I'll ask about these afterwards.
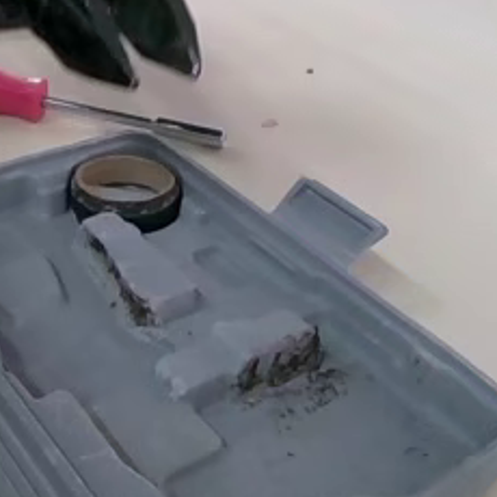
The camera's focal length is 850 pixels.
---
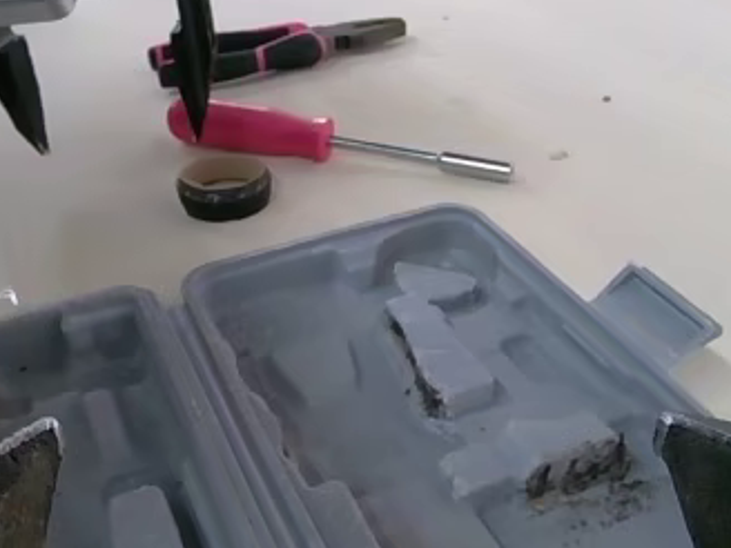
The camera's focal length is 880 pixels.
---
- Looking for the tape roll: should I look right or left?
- left
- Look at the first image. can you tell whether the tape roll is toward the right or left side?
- left
